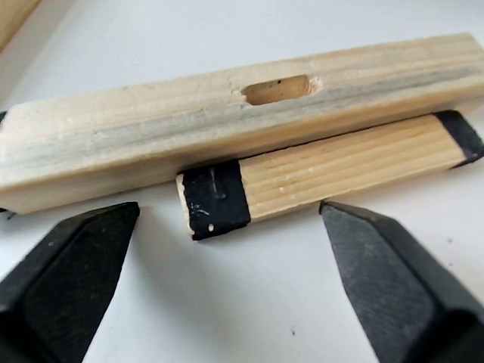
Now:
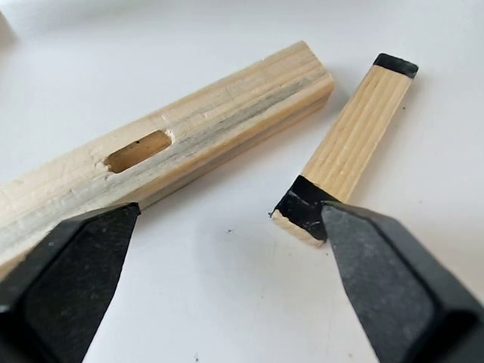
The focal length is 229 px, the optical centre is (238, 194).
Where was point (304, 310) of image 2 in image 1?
hidden
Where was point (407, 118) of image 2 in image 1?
out of view
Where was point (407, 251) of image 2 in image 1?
on the gripper
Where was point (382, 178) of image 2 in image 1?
out of view
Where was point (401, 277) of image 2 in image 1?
on the gripper
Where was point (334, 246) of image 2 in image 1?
on the gripper
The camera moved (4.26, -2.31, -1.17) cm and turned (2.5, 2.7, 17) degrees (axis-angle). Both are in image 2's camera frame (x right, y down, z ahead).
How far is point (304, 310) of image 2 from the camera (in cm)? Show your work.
Match in image 1: hidden, so can't triangulate
Estimated depth ≈ 10.1 cm
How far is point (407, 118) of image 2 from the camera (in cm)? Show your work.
Match in image 1: out of view, so can't triangulate
Estimated depth ≈ 13.9 cm
